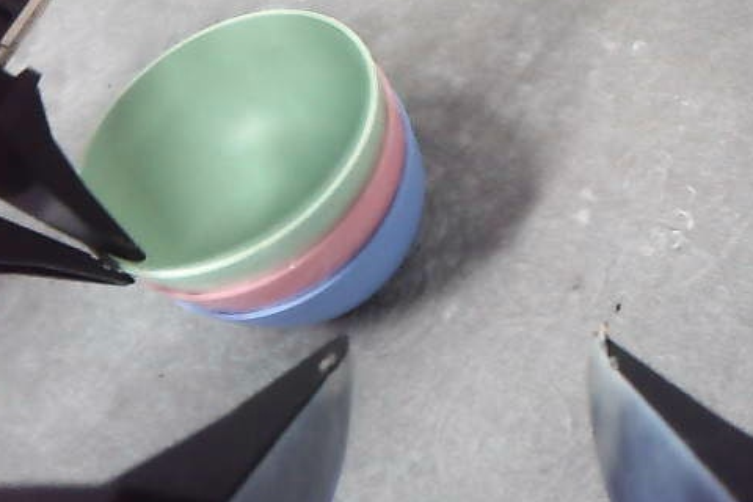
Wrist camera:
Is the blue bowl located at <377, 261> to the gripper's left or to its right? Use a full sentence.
The lateral correction needed for the blue bowl located at <377, 261> is to the left.
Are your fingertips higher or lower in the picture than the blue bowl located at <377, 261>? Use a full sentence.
In the picture, the fingertips appear lower than the blue bowl located at <377, 261>.
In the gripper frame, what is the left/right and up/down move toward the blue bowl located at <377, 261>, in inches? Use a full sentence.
Aligning the claw with the blue bowl located at <377, 261> in the gripper's frame takes 1.7 in to the left and 2.4 in down.
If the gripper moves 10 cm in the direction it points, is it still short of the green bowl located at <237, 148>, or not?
yep
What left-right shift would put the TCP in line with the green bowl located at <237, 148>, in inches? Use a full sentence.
To line the gripper up with the green bowl located at <237, 148>, it needs to move 5.1 in to the left.
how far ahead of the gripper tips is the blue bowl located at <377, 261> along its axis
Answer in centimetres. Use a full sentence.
Moving straight along its axis, the tool tip reaches the level of the blue bowl located at <377, 261> after 17.5 cm.
